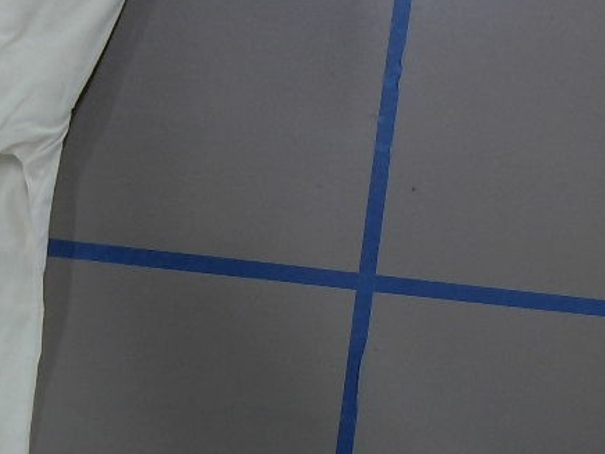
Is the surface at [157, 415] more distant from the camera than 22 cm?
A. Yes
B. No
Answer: A
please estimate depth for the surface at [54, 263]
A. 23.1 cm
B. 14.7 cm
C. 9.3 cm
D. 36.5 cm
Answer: D
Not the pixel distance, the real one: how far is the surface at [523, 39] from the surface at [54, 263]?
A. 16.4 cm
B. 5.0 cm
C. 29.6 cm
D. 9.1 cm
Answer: C
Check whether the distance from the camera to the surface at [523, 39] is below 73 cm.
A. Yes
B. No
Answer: A
